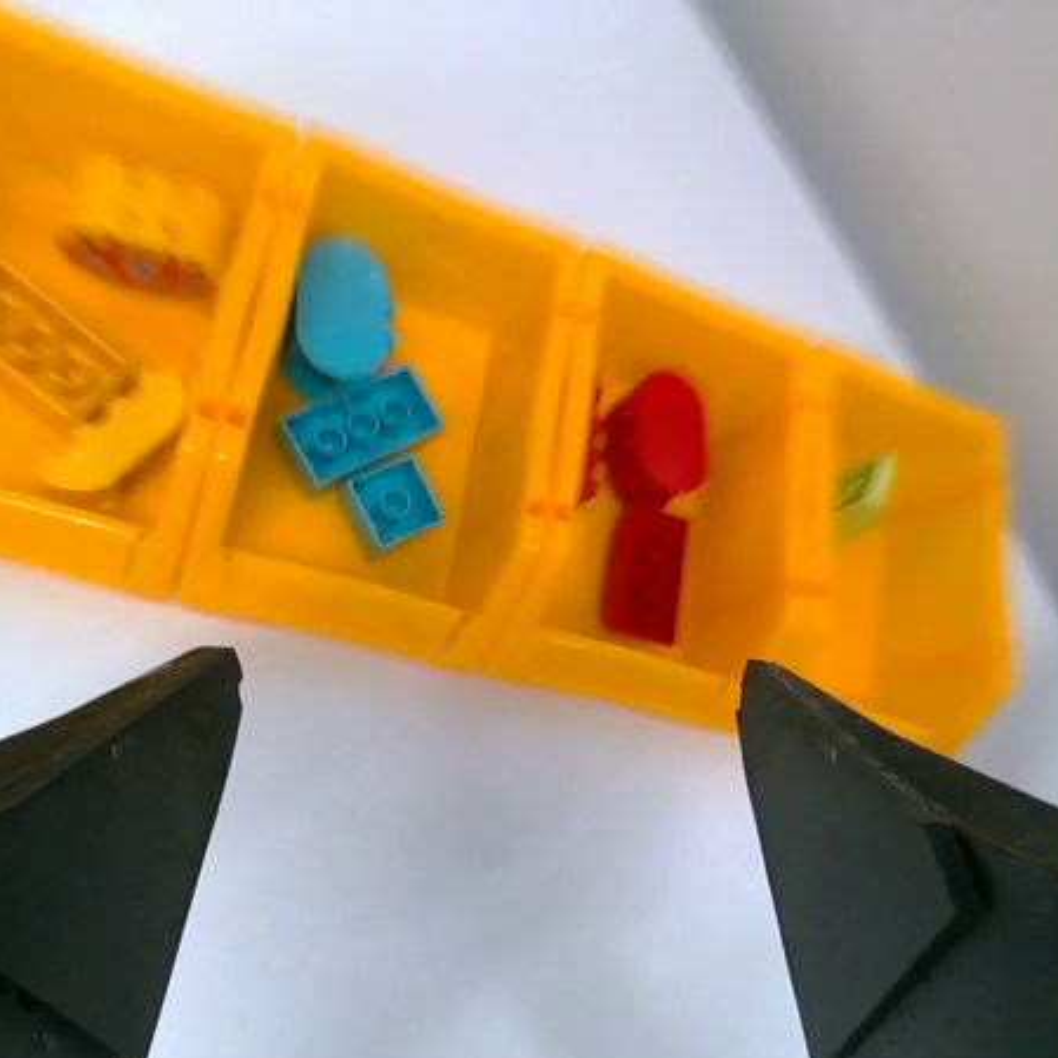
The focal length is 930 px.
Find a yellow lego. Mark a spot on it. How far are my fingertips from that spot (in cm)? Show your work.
Where the fingertips would meet: pixel (483, 677), depth ≈ 14.9 cm
Yellow lego: pixel (147, 229), depth ≈ 34.9 cm
Forward = object depth - fingertip depth = 34.9 - 14.9 = 20.0 cm
Right of the fingertips ≈ -13.6 cm
Down from the fingertips ≈ -14.8 cm
Total distance = √(forward² + right² + down²) = √(20.0² + (-13.6)² + (-14.8)²) = 28.4 cm
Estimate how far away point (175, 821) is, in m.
0.125
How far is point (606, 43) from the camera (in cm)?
52.5
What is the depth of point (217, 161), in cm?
35.1
